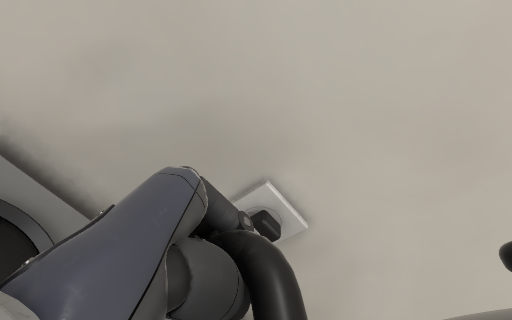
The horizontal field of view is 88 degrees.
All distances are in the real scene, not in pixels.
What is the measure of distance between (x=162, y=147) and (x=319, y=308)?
34.4 centimetres

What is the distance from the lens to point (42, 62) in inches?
9.95

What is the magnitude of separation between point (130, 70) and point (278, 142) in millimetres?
159

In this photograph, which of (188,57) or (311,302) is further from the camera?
(311,302)

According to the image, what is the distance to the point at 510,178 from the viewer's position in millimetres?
282

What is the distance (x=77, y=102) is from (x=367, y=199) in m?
0.329

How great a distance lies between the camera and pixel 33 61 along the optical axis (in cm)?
25.3

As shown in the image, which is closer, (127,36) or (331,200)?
(127,36)

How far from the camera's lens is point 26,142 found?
0.299 meters

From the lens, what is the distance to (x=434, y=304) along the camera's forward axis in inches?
15.61

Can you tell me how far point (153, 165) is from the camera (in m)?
0.304

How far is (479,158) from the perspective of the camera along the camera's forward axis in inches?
10.75

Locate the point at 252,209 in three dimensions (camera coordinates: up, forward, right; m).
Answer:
(-0.058, 0.315, -0.004)

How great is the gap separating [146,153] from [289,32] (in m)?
0.194

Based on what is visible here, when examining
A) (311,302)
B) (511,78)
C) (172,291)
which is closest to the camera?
(172,291)

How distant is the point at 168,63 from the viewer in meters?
0.246

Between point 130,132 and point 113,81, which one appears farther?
point 130,132

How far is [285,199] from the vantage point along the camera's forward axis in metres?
0.314

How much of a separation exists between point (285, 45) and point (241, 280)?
193 mm

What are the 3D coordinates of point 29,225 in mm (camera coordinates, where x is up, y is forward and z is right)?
(-62, 254, -216)

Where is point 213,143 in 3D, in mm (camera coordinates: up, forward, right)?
(18, 285, -45)

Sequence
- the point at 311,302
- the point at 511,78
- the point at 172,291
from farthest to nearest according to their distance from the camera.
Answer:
the point at 311,302 > the point at 511,78 > the point at 172,291

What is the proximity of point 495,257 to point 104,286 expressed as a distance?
0.449m
